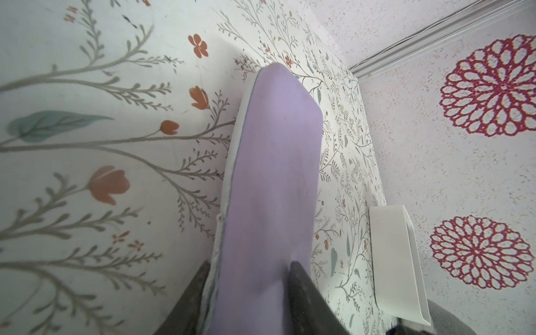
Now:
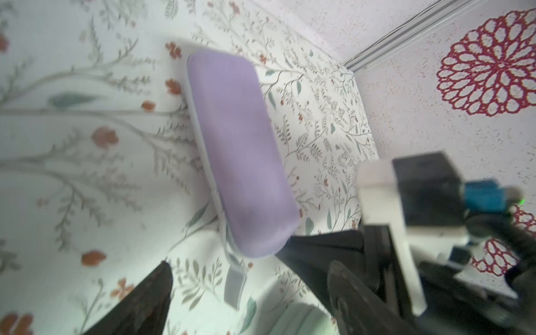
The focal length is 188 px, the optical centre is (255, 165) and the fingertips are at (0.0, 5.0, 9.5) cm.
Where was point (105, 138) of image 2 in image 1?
[108, 186]
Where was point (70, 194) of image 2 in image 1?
[51, 297]
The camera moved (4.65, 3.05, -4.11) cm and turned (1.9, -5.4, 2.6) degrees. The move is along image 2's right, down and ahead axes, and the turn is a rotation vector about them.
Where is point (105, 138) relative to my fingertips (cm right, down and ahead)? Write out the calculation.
Same point in image 1: (108, 186)
Lens distortion: small
Corrected for the turn = (108, 186) rotated by (-1.9, 5.4, -2.6) degrees = (135, 197)
Disparity in y = 197 − 138 = 59 px
Pixels from centre = 197 − 165 = 32 px
Depth = (focal length × move down − pixels from centre × move ahead) ÷ disparity = (188 × 3.05 − 32 × (-4.11)) ÷ 59 = (573.4 − (-131.52)) ÷ 59 = 704.92 ÷ 59 = 11.9 cm
Right of the camera = (x − centre x) × depth ÷ focal length = (105 − 255) × 11.9 ÷ 188 = -9.5 cm
Down from the camera = (y − centre y) × depth ÷ focal length = (138 − 165) × 11.9 ÷ 188 = -1.7 cm
From the fingertips = (right, down, depth) − fingertips = (-9.5, -1.7, 11.9) − (0.0, 5.0, 9.5) = (-9.5, -6.7, 2.4) cm
Would closing now pinch that exact spot? no
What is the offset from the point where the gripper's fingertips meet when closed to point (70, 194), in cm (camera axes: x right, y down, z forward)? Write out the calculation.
Same point in image 1: (51, 297)
Lens distortion: small
Corrected for the turn = (51, 297) rotated by (-1.9, 5.4, -2.6) degrees = (88, 302)
Disparity in y = 302 − 194 = 108 px
Pixels from centre = 302 − 165 = 137 px
Depth = (focal length × move down − pixels from centre × move ahead) ÷ disparity = (188 × 3.05 − 137 × (-4.11)) ÷ 108 = (573.4 − (-563.07)) ÷ 108 = 1136.47 ÷ 108 = 10.5 cm
Right of the camera = (x − centre x) × depth ÷ focal length = (70 − 255) × 10.5 ÷ 188 = -10.3 cm
Down from the camera = (y − centre y) × depth ÷ focal length = (194 − 165) × 10.5 ÷ 188 = 1.6 cm
From the fingertips = (right, down, depth) − fingertips = (-10.3, 1.6, 10.5) − (0.0, 5.0, 9.5) = (-10.3, -3.4, 1.0) cm
Would closing now pinch that exact spot? no
